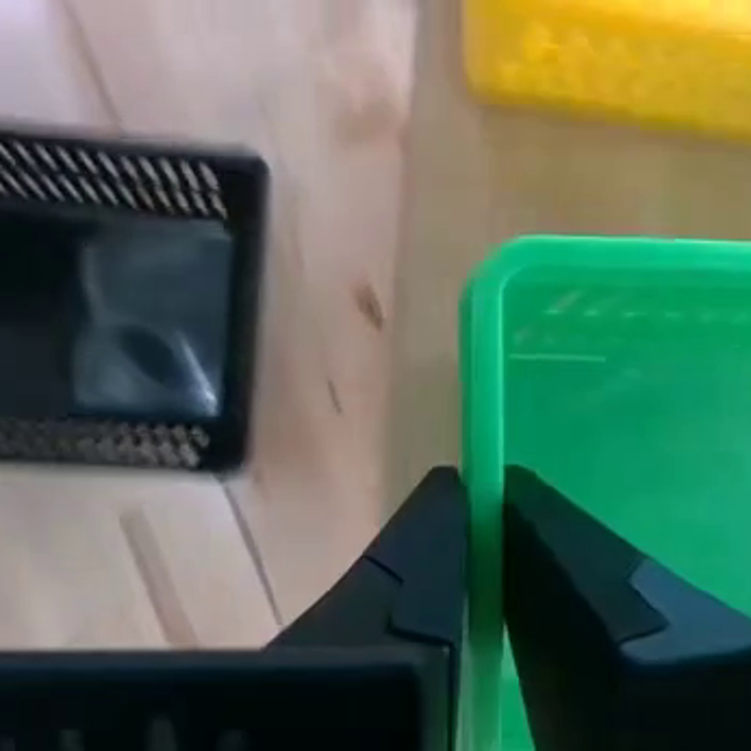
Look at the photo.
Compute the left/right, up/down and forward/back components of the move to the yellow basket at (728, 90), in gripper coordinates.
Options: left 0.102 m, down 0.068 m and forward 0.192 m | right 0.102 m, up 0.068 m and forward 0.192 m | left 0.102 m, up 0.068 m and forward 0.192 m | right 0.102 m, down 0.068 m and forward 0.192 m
right 0.102 m, up 0.068 m and forward 0.192 m
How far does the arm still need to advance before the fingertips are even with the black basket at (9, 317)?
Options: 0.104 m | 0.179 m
0.179 m
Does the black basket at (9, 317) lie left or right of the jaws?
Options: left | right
left
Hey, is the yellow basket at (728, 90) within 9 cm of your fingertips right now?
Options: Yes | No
No
